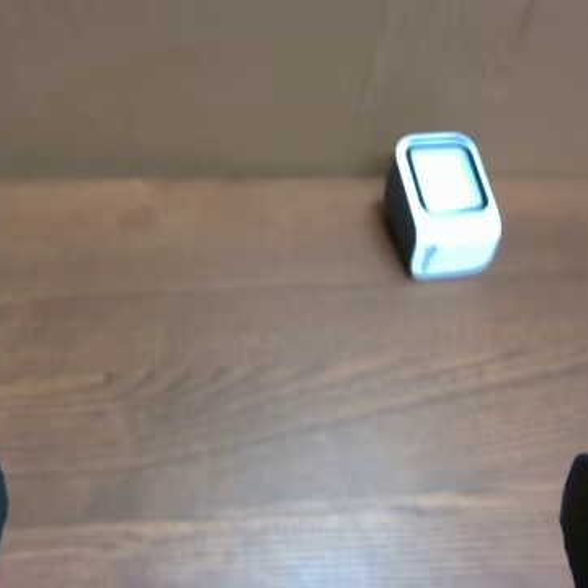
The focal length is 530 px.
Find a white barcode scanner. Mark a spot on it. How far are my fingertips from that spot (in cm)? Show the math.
Where the fingertips would meet: at (269, 482), depth ≈ 9.5 cm
White barcode scanner: at (441, 209), depth ≈ 50.4 cm
Forward = object depth - fingertip depth = 50.4 - 9.5 = 40.9 cm
Right of the fingertips ≈ 15.9 cm
Down from the fingertips ≈ -11.5 cm
Distance = √(forward² + right² + down²) = √(40.9² + 15.9² + (-11.5)²) = 45.4 cm
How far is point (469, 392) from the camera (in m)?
0.457
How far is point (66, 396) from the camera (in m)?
0.427
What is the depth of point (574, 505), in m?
0.086
